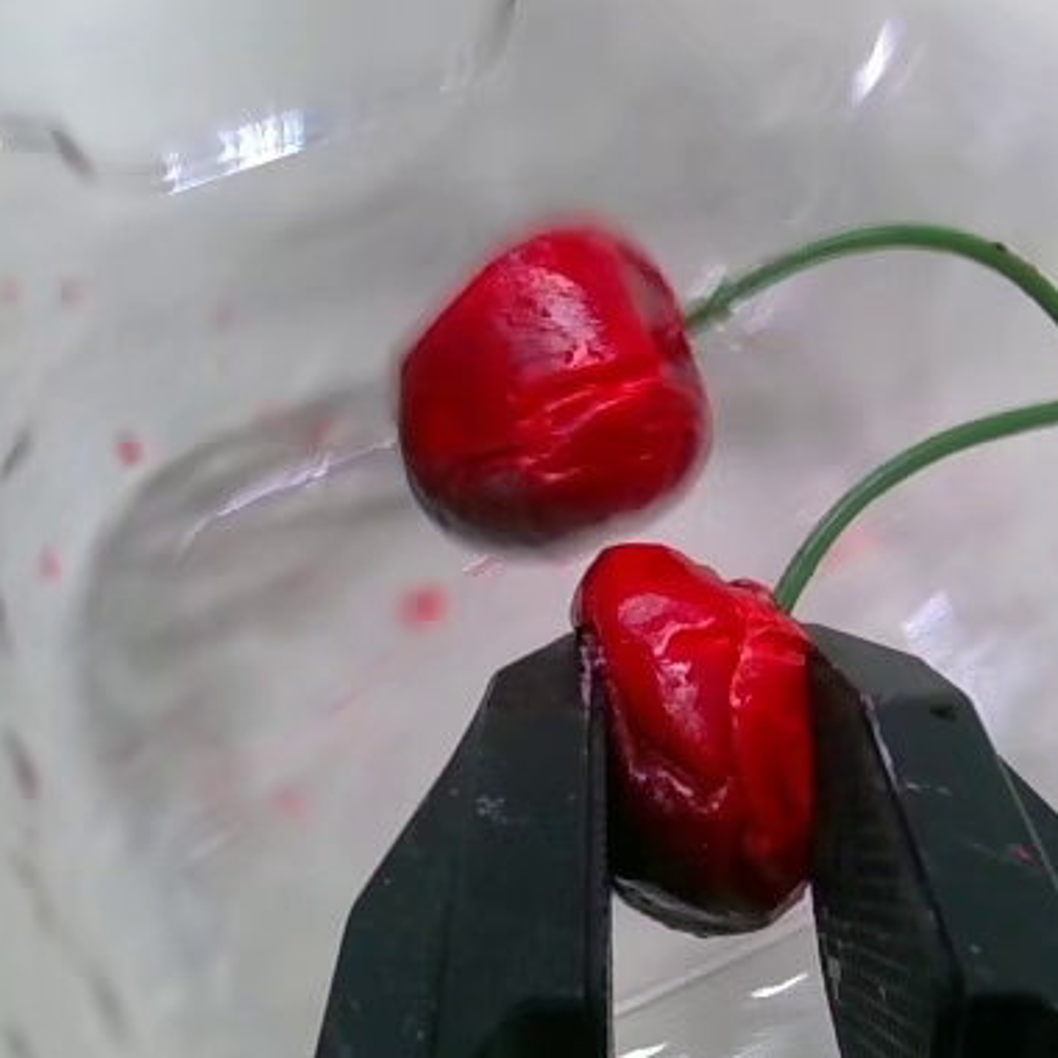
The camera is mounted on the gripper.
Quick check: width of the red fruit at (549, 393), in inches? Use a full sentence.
The real width of the red fruit at (549, 393) is roughly 1.1 in.
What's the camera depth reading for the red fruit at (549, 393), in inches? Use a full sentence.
The red fruit at (549, 393) sits 3.8 in from the camera.
